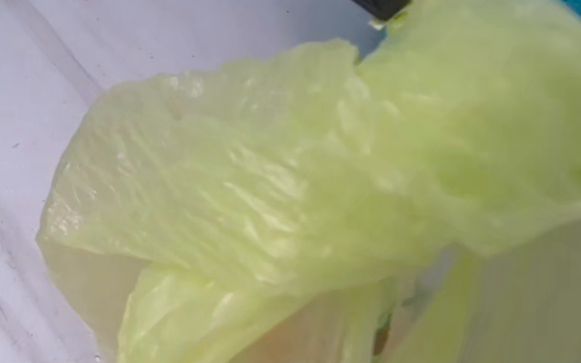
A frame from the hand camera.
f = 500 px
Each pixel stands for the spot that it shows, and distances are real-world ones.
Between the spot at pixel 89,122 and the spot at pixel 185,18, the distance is 13.0 inches.
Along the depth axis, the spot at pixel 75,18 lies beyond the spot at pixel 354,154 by 13.4 inches.
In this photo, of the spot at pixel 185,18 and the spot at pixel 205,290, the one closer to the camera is the spot at pixel 205,290.
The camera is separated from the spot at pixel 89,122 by 6.5 inches.
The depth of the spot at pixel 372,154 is 4.1 inches.
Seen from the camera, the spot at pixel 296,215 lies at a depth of 4.1 inches.
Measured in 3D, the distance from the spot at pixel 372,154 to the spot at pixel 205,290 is 1.7 inches.
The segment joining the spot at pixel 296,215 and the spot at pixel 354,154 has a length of 0.6 inches.
